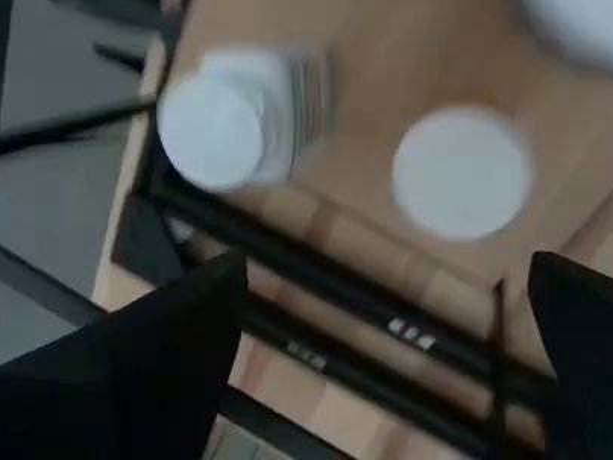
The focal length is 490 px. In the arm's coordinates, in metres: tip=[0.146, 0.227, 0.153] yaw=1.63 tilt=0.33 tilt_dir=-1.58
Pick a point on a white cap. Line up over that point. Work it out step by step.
White cap: at (463, 170)
Spot straight below the gripper: (441, 197)
Gap right in the picture ≈ 0.007 m
Gap up in the picture ≈ 0.009 m
Picture right, in the arm's axes = (cos(yaw), sin(yaw)) = (cos(1.63), sin(1.63)) = (-0.059, 0.998)
Picture up, in the arm's axes = (-sin(yaw), cos(yaw)) = (-0.998, -0.059)
Move = gap right × picture right + gap up × picture up = 0.007 × (-0.059, 0.998) + 0.009 × (-0.998, -0.059) = (-0.009, 0.006) m
New position = tip + move = (0.146, 0.227) + (-0.009, 0.006) = (0.137, 0.233) m
Distance to move = √((-0.009)² + 0.006²) = 0.011 m
Lined up already (within 0.02 m)? 0.011 < 0.02, so yes
